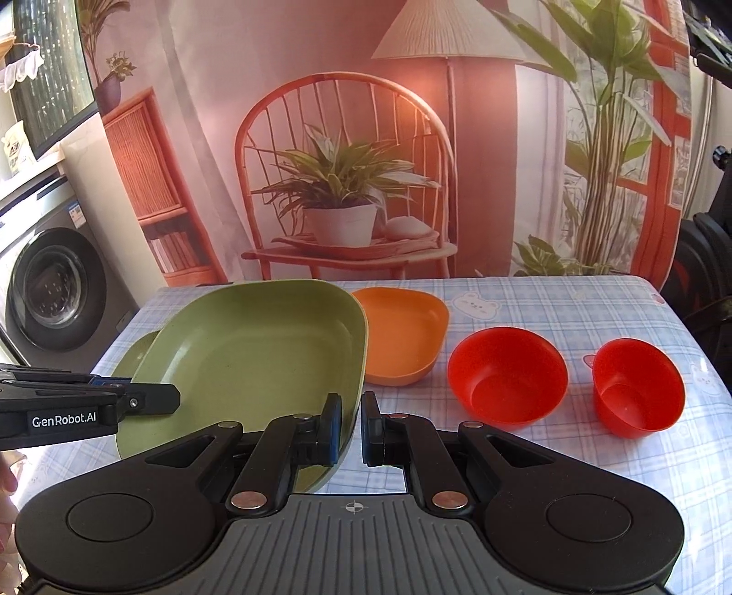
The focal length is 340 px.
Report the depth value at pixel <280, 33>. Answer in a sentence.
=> Pixel <280, 33> is at a depth of 0.404 m.
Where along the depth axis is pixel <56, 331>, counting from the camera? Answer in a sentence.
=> Pixel <56, 331> sits 0.955 m from the camera.
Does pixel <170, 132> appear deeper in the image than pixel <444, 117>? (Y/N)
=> Y.
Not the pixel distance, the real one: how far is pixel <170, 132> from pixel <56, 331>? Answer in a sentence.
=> The distance of pixel <170, 132> from pixel <56, 331> is about 0.965 m.
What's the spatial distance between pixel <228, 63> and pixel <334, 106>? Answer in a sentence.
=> The real-world distance between pixel <228, 63> and pixel <334, 106> is approximately 0.217 m.
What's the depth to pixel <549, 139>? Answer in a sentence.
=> The camera's distance to pixel <549, 139> comes out to 0.446 m.
